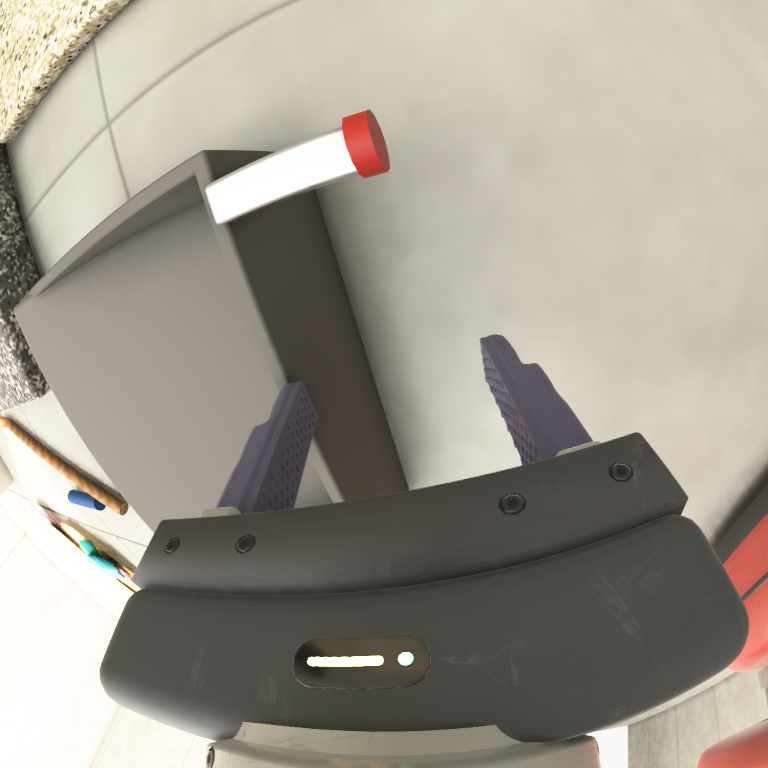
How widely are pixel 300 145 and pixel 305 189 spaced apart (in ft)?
0.05

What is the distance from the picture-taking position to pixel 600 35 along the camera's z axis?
0.11m

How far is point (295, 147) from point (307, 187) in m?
0.01

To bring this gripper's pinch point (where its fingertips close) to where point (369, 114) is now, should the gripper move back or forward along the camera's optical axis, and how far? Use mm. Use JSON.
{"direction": "back", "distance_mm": 72}

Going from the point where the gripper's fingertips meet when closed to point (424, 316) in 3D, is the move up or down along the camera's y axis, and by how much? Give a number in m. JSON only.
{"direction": "up", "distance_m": 0.042}

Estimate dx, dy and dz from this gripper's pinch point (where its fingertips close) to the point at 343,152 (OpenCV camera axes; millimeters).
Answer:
(-16, -65, -62)

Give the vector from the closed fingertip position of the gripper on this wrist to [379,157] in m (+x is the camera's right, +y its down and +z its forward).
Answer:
(-0.006, -0.059, -0.068)

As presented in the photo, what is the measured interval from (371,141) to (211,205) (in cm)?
6.2

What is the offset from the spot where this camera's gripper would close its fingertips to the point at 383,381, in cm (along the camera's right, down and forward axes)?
(-0.5, 0.0, 11.2)

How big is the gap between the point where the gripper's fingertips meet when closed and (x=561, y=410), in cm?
7.7

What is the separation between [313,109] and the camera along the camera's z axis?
17.2 cm

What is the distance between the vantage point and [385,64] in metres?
0.15

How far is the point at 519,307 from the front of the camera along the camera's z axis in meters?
0.21

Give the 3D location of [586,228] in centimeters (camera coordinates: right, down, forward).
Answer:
(11.9, -9.2, 17.8)

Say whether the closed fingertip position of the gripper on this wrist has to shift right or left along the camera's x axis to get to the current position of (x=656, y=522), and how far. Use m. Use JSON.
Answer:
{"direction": "right", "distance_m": 0.038}

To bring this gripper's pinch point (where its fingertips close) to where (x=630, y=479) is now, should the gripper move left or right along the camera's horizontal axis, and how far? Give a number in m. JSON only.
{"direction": "right", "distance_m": 0.038}

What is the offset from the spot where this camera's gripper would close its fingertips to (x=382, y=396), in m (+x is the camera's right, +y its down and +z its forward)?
(-0.005, 0.011, 0.119)

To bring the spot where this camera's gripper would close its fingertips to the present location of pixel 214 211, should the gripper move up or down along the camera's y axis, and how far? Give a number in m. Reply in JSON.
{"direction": "up", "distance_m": 0.057}

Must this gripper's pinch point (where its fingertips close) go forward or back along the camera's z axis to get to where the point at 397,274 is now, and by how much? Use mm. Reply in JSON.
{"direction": "forward", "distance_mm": 67}

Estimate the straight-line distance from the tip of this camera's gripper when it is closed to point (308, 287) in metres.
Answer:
0.07
